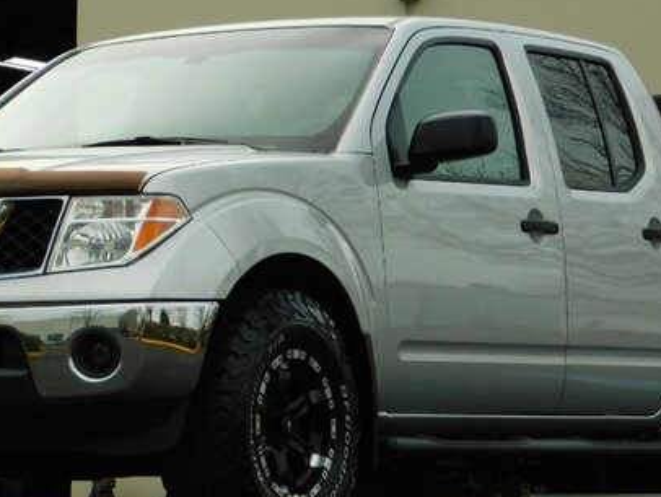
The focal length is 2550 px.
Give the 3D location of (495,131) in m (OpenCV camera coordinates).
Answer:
(0.53, -0.38, 8.27)

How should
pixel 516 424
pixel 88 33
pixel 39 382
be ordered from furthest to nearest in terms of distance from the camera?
pixel 88 33, pixel 516 424, pixel 39 382

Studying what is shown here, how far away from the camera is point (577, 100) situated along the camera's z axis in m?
9.59

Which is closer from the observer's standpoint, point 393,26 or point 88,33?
point 393,26

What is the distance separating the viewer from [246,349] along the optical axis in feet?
24.5

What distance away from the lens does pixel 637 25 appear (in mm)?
18501

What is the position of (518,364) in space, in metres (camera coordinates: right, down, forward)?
(0.64, 0.40, 8.74)

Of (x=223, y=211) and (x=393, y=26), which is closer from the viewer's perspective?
(x=223, y=211)

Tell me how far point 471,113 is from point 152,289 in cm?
147

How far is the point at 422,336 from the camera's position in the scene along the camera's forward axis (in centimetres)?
833

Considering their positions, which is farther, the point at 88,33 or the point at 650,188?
the point at 88,33

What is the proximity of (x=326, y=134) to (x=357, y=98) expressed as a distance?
23 centimetres

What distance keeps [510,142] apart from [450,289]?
2.76 ft

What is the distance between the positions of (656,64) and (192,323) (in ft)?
37.9

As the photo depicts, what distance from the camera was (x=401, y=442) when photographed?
26.8ft

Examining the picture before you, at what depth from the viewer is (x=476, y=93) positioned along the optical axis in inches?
358

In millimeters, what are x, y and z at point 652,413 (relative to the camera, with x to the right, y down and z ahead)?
(1174, 601, 9344)

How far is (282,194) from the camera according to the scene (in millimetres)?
7788

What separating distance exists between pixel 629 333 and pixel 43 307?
2.65 meters

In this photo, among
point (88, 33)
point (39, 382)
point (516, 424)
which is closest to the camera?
point (39, 382)

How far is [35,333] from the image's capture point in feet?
24.1

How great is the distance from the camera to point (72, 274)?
7412 mm

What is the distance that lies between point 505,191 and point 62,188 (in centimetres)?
191
